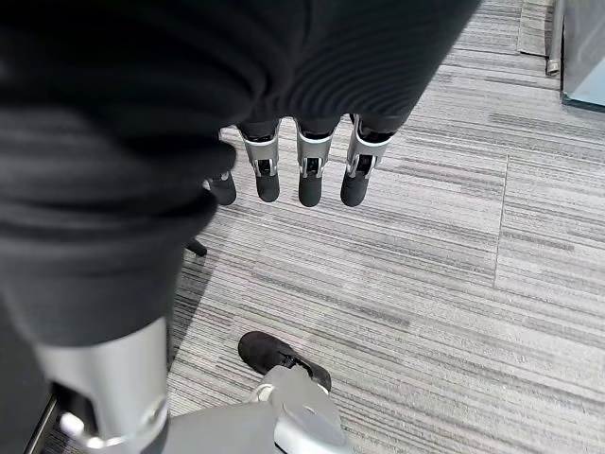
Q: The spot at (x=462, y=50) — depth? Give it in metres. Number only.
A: 0.751
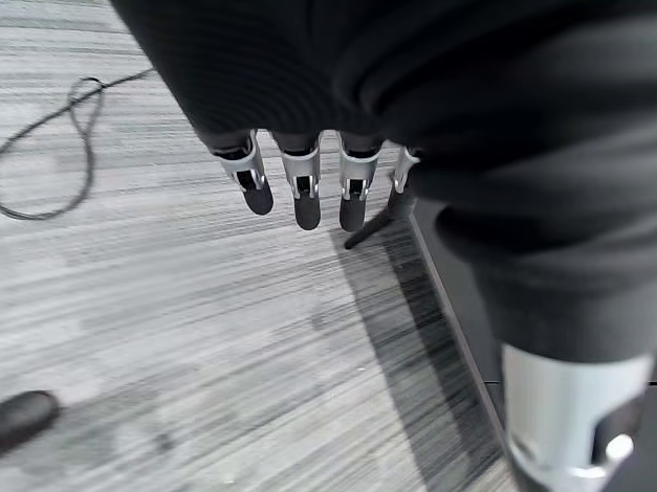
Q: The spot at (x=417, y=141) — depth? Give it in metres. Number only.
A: 0.067
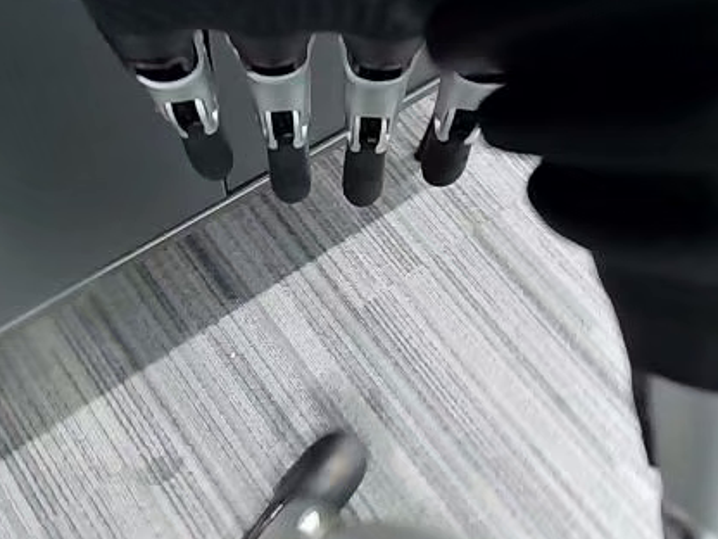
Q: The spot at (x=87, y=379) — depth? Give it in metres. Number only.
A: 0.585
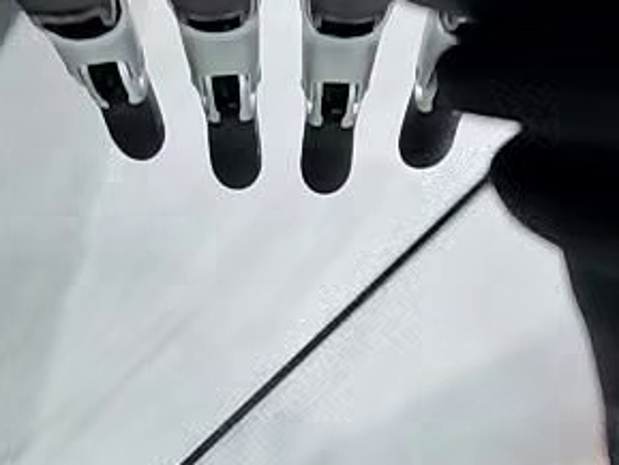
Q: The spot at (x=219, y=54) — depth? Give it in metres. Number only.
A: 0.142
